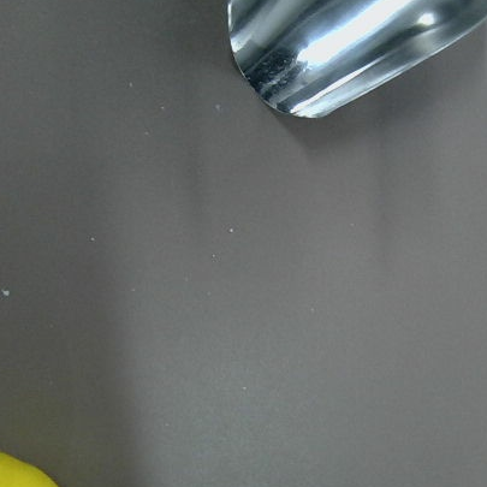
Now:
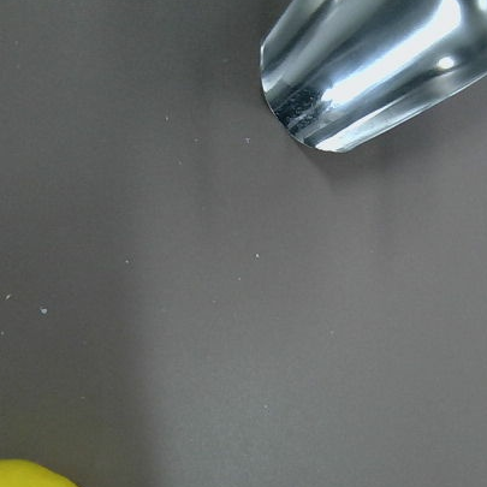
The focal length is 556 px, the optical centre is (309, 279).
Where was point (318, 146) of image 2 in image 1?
[292, 111]
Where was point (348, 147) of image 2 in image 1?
[324, 112]
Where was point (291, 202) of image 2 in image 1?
[266, 173]
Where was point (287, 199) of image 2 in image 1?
[262, 169]
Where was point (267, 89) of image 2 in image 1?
[236, 51]
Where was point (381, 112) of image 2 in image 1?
[360, 73]
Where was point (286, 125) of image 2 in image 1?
[258, 90]
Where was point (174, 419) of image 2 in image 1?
[149, 403]
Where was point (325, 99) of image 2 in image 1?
[300, 60]
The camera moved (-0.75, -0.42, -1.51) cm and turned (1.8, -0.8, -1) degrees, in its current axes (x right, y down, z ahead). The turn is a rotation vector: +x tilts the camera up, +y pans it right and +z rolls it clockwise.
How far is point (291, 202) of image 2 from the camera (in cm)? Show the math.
Same point in image 1: (266, 173)
Lens distortion: small
Without the rotation = (266, 173) rotated by (-1.8, 0.8, 1) degrees = (276, 190)
Parallax in x = 276 − 291 = -15 px
Pixels from centre = 276 − 309 = -33 px
Depth = (focal length × move right − pixels from centre × move ahead) ÷ parallax = (556 × (-0.75) − (-33) × (-1.51)) ÷ (-15) = (-417 − 49.83) ÷ (-15) = -466.83 ÷ (-15) = 31.1 cm
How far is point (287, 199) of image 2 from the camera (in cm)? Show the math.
Same point in image 1: (262, 169)
Lens distortion: small
Without the rotation = (262, 169) rotated by (-1.8, 0.8, 1) degrees = (272, 186)
Parallax in x = 272 − 287 = -15 px
Pixels from centre = 272 − 309 = -37 px
Depth = (focal length × move right − pixels from centre × move ahead) ÷ parallax = (556 × (-0.75) − (-37) × (-1.51)) ÷ (-15) = (-417 − 55.87) ÷ (-15) = -472.87 ÷ (-15) = 31.5 cm
